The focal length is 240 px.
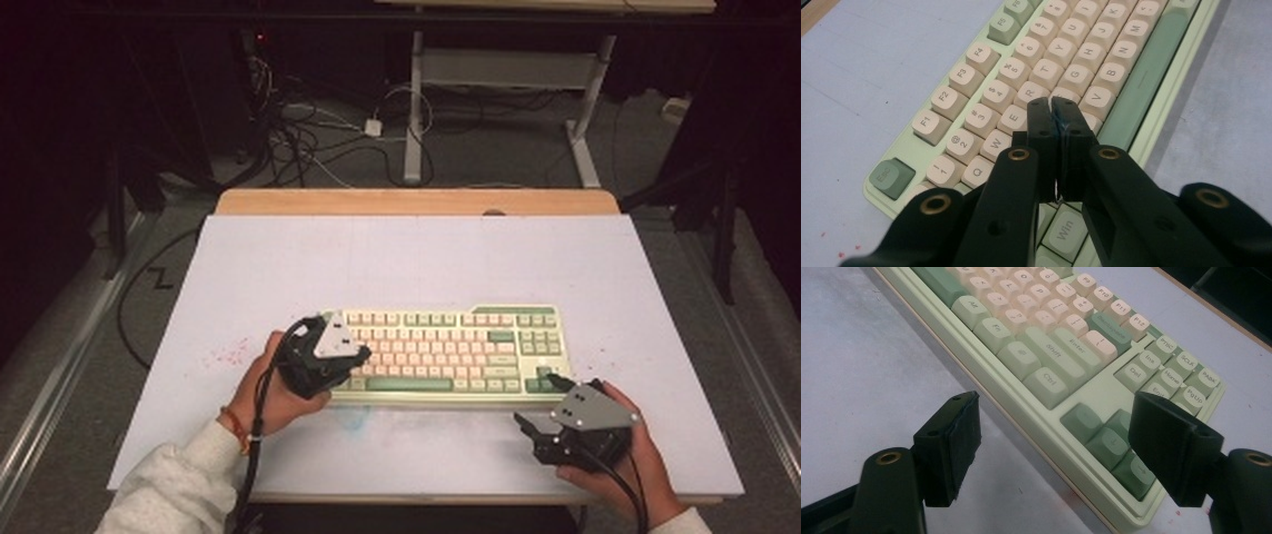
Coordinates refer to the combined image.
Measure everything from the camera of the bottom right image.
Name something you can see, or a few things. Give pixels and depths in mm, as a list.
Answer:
- dark green arrow keys (1111, 434): 128 mm
- Ctrl key (1049, 385): 135 mm

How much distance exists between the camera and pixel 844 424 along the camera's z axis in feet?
0.387

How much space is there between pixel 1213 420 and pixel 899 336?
0.261 meters

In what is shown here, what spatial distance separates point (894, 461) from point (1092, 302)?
0.609 feet

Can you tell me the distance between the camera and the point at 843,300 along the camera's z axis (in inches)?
6.29

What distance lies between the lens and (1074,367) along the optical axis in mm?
147

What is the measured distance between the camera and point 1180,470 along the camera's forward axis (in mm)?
73

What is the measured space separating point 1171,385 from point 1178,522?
8.5 cm

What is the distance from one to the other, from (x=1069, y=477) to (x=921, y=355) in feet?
0.388

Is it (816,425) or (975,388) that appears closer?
(816,425)

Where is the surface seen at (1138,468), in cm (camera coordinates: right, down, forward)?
(5.2, 3.4, 12.1)

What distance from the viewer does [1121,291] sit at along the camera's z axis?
0.998ft

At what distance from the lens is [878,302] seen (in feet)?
0.552

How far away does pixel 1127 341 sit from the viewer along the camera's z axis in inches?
6.86

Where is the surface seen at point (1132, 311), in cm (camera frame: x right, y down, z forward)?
(8.3, -7.5, 20.6)

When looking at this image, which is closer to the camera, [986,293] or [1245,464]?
[1245,464]

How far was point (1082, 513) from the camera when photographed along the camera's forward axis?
0.429 feet

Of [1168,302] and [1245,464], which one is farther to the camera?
[1168,302]
